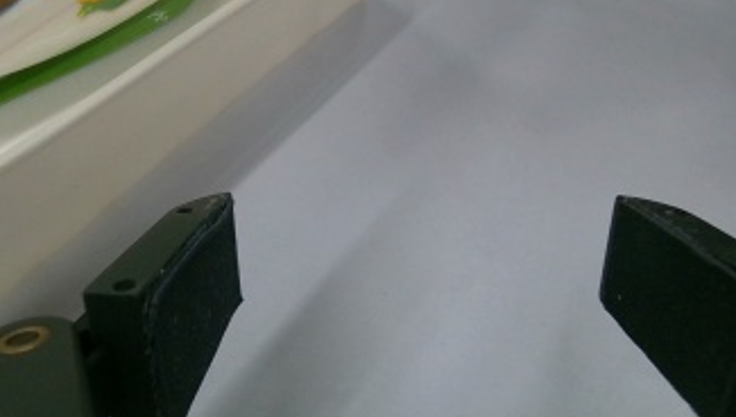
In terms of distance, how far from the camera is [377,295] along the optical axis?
0.513 feet

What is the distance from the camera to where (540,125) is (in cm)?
20.6

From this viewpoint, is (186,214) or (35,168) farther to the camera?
(35,168)

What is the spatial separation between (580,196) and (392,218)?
0.253 ft

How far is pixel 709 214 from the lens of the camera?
0.645 feet

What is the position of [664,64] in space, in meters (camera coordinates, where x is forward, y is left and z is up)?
(0.242, -0.147, 0.071)

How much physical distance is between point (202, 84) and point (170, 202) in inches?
1.56

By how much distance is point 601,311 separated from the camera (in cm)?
16.7

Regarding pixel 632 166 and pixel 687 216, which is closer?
pixel 687 216

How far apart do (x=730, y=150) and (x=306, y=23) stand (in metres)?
0.193

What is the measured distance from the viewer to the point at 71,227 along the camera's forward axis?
140 mm

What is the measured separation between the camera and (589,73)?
0.749 feet

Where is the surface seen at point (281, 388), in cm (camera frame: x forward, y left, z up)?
(13.8, 2.4, -5.1)

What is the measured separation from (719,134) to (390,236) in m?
0.168

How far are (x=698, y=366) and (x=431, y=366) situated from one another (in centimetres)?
8.1

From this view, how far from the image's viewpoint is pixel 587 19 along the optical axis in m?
0.250

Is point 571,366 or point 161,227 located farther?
point 571,366

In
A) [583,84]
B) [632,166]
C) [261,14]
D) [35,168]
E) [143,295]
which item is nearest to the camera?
[143,295]

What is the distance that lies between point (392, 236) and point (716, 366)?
10.5 centimetres

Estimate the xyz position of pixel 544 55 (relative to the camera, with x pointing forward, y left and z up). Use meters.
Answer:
(0.230, -0.083, 0.071)

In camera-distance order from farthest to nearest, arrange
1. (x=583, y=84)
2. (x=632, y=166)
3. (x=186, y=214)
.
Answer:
1. (x=583, y=84)
2. (x=632, y=166)
3. (x=186, y=214)

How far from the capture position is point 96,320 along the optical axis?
0.065m

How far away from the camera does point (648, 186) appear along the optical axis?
0.653 ft
